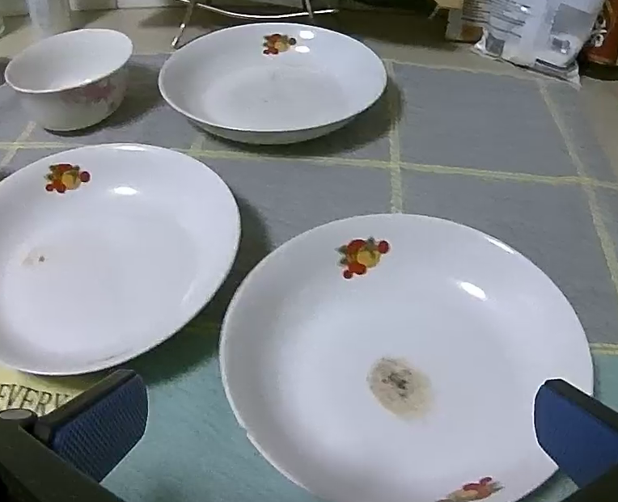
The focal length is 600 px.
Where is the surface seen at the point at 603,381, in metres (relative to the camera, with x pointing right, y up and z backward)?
(0.160, -0.073, -0.295)

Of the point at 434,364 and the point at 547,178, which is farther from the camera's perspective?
the point at 547,178

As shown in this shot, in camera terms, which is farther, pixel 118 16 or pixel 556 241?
pixel 118 16

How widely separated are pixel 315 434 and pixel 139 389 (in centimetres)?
15.0

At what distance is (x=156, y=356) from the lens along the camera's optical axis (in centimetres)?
30.6

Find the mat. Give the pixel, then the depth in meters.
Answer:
(485, 138), 0.455 meters

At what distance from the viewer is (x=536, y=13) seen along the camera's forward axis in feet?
1.667

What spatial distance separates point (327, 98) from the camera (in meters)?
0.485

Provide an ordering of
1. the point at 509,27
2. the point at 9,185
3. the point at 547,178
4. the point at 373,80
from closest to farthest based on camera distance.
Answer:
the point at 9,185
the point at 547,178
the point at 373,80
the point at 509,27

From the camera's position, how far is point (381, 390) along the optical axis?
0.950 ft

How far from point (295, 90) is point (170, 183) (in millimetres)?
165

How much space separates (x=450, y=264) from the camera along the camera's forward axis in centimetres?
33.3

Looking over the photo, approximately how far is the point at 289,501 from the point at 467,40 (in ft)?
1.620

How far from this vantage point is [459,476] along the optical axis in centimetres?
25.2

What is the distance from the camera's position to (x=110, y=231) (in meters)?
0.367

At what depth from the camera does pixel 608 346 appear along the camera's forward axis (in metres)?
0.313

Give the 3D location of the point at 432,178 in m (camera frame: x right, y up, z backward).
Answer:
(0.087, 0.052, -0.418)

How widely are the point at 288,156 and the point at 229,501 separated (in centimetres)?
25.6
